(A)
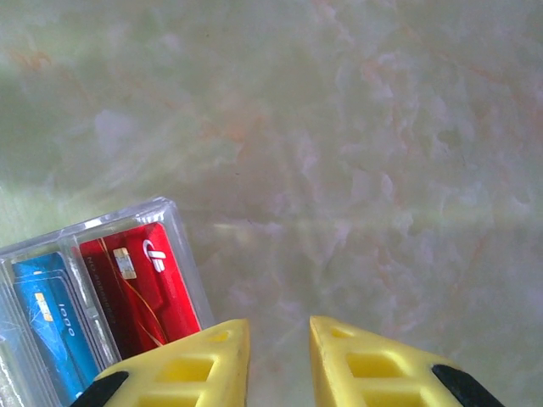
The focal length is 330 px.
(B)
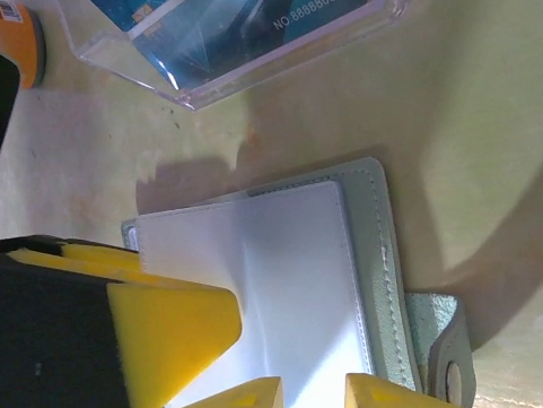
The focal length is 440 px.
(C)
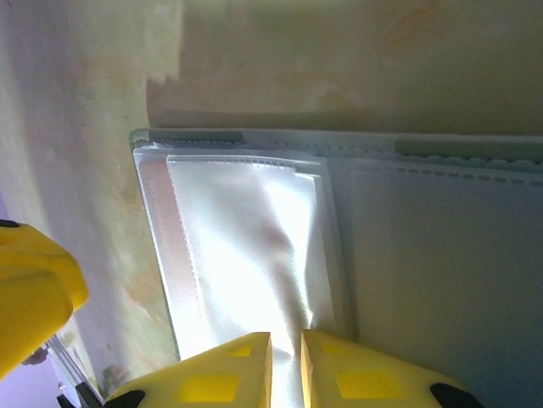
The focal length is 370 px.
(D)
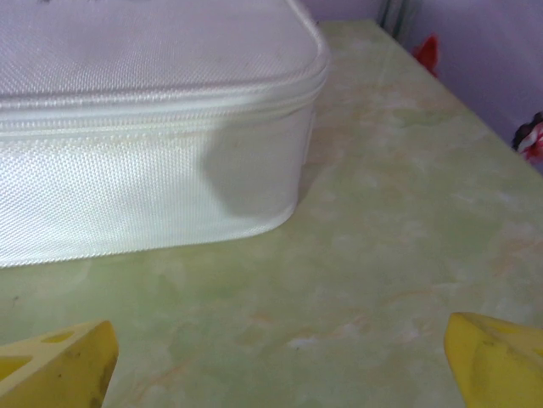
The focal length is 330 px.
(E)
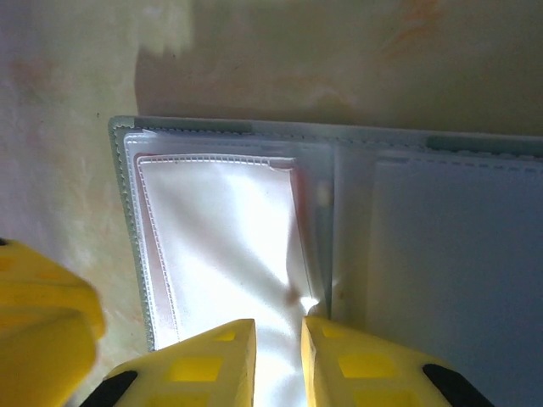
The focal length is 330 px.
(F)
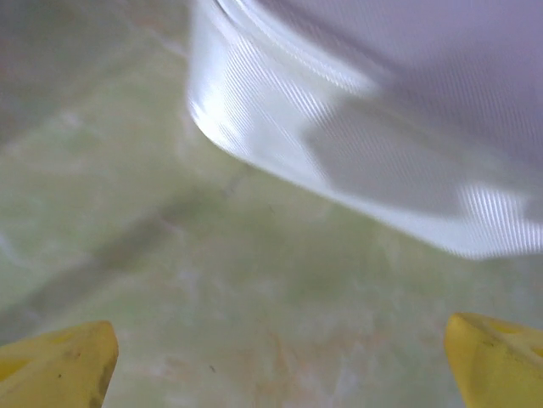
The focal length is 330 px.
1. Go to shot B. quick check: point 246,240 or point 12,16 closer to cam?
Point 246,240
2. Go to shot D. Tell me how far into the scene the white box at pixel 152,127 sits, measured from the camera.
12.5 cm
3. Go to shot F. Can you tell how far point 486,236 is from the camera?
16.2 cm
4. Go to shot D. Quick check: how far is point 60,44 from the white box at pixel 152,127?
5.9 cm
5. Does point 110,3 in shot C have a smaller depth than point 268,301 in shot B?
Yep
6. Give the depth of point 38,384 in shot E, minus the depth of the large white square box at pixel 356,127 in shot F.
-5.4 cm
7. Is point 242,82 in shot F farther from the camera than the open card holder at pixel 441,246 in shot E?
Yep
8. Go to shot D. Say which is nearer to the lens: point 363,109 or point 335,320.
Point 335,320
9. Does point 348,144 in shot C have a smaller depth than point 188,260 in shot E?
Yep
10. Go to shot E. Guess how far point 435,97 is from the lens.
6.4 cm
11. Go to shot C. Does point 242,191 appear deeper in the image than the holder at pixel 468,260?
Yep
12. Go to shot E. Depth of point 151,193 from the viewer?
10.6 cm
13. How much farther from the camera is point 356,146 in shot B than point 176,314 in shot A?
3.6 cm
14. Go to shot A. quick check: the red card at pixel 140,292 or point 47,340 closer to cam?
The red card at pixel 140,292
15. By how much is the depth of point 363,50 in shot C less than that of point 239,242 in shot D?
12.4 cm
